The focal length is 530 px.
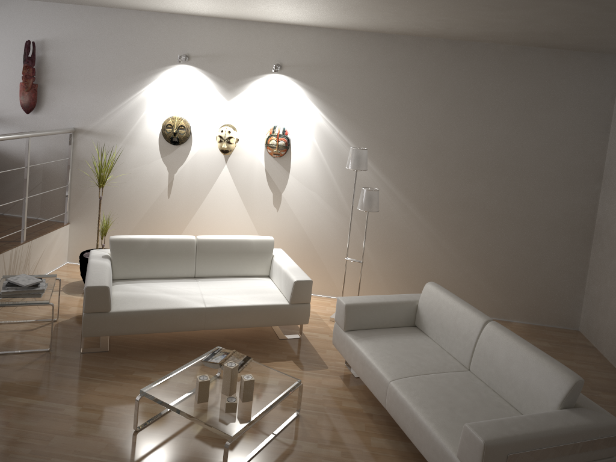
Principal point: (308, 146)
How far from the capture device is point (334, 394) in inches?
148

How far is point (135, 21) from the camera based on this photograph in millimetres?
5518

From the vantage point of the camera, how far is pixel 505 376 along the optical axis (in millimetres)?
3202

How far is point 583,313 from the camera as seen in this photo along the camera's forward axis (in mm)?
5334

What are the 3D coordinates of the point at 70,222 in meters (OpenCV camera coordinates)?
(-2.60, 0.83, 5.77)

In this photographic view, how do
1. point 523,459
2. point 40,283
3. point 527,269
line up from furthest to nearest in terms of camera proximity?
point 527,269 > point 40,283 > point 523,459

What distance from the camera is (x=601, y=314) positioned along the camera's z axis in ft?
16.3

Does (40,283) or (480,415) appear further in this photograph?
(40,283)

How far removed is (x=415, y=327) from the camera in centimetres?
412

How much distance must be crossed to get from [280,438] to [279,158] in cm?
283

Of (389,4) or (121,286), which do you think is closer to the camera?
(389,4)

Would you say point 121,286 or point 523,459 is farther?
point 121,286

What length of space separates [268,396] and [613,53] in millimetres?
4388

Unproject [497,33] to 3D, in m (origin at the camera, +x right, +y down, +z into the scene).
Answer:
(1.65, -0.98, 4.60)

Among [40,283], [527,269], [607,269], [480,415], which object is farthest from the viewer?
[527,269]

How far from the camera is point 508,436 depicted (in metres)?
2.52

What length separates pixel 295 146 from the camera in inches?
216

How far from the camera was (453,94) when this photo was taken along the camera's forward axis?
17.4 ft

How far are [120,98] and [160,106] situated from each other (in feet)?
1.44

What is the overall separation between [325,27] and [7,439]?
4165 mm

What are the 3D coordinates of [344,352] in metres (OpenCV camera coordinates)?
(0.27, 1.52, 3.89)

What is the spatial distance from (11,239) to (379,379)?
3721 millimetres

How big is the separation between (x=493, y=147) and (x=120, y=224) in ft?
13.2
